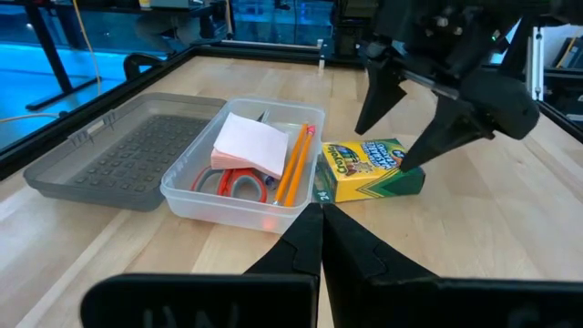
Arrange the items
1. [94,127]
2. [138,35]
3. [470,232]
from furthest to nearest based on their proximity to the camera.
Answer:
[138,35] > [94,127] > [470,232]

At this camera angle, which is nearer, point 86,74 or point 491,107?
point 491,107

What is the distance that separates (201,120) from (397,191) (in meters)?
0.295

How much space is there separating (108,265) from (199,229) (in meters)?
0.073

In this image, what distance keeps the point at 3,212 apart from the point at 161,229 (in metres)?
0.152

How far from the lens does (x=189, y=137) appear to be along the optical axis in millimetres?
399

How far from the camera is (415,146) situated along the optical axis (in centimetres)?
26.8

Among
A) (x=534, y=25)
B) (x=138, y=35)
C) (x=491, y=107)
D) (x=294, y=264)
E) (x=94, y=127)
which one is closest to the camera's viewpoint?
(x=294, y=264)

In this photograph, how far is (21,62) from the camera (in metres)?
3.283

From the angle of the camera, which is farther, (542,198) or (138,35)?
(138,35)

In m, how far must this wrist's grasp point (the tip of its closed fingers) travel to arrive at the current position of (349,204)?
0.198

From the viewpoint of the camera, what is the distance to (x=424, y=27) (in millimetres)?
251

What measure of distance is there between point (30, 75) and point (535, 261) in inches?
169.90

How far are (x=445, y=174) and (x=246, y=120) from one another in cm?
24.7

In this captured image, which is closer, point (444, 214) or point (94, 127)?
point (444, 214)

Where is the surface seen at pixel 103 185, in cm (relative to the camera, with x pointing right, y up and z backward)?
(-20.0, -1.9, -30.7)

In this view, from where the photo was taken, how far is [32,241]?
0.246 m

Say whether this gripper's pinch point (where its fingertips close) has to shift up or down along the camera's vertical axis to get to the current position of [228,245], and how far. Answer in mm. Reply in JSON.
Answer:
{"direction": "down", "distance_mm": 48}

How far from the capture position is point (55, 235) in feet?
0.828

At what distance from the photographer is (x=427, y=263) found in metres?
0.245

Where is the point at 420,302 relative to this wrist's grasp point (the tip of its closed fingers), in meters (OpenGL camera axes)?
(0.006, 0.002, 0.072)

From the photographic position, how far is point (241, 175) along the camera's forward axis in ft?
1.001

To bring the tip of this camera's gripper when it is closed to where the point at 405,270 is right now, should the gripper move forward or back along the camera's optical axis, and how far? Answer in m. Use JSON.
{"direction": "back", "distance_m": 0.050}

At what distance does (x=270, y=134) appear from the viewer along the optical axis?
356mm

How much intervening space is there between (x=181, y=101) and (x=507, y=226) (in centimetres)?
45.0

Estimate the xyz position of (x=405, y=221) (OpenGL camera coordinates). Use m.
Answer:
(0.108, -0.053, -0.284)

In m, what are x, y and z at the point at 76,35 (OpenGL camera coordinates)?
(-2.356, 1.416, -3.149)
